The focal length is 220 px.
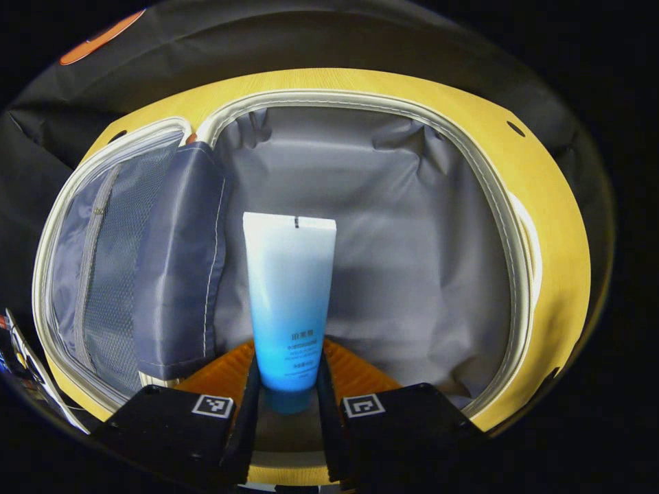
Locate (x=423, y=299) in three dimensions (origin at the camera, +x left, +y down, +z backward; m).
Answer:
(-0.067, 0.041, -0.140)

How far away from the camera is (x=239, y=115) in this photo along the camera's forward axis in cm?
13.0

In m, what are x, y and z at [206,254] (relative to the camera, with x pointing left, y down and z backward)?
(0.067, 0.004, -0.106)

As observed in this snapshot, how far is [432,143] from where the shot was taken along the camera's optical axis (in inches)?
5.69

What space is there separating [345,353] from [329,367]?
1.8 centimetres

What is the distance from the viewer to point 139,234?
0.343ft

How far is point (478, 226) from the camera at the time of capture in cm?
13.4

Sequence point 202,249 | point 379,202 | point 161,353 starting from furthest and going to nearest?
point 379,202
point 202,249
point 161,353

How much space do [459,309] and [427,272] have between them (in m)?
0.041

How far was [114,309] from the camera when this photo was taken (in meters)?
0.085

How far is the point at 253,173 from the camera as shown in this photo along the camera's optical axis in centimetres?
15.8

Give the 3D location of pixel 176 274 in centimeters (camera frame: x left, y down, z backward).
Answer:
(7.2, 1.5, -8.4)

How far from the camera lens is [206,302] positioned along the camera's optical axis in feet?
0.332

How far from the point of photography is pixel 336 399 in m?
0.069

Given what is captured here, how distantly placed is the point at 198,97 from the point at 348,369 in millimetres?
436

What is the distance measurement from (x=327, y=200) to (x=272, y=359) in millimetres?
124

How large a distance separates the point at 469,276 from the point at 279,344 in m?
0.138

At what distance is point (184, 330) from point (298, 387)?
0.226 feet

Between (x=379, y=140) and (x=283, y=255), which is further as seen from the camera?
(x=379, y=140)

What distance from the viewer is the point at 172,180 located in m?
0.094

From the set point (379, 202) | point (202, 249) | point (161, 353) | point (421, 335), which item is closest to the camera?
point (161, 353)

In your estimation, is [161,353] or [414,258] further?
[414,258]
